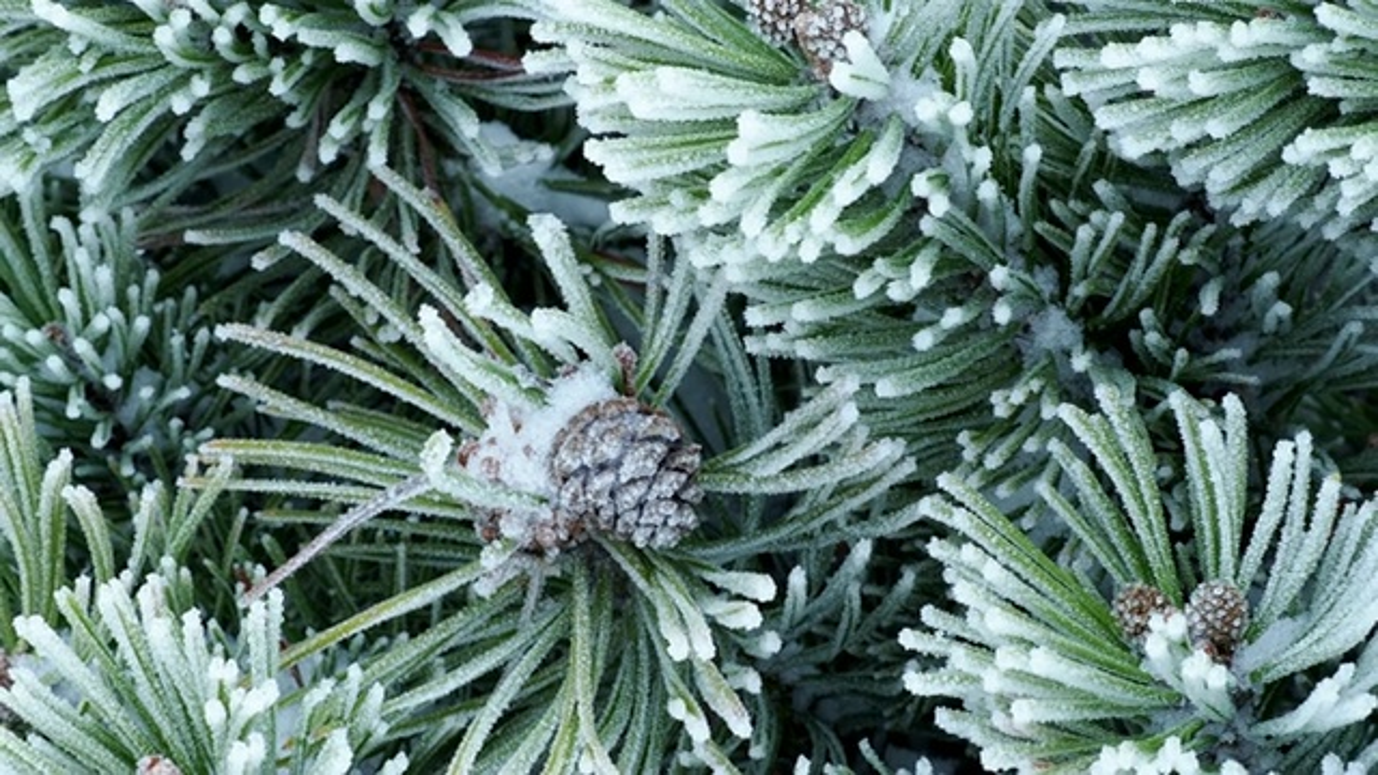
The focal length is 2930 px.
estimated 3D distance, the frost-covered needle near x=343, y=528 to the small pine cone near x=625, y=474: 2in.
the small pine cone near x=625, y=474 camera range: 21in.
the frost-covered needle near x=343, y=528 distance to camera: 21in.
